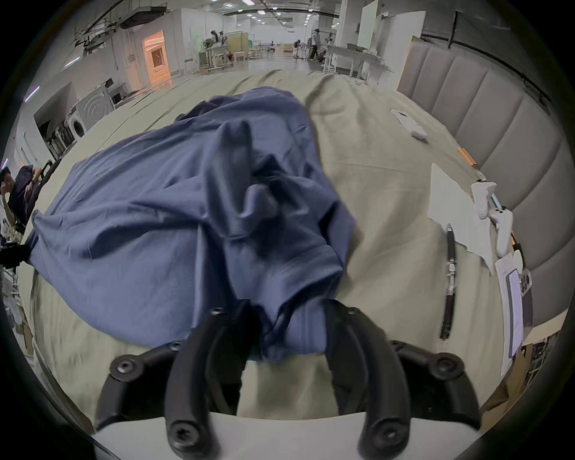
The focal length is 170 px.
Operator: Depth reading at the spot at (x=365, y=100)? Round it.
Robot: 34 centimetres
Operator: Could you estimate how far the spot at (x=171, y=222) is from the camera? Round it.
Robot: 13 centimetres
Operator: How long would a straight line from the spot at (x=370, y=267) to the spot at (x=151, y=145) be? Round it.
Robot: 33 centimetres
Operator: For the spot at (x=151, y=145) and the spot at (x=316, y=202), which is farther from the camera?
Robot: the spot at (x=151, y=145)
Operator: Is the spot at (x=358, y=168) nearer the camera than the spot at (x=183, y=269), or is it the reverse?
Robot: the spot at (x=183, y=269)
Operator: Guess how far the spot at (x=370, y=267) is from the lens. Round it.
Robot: 12 centimetres
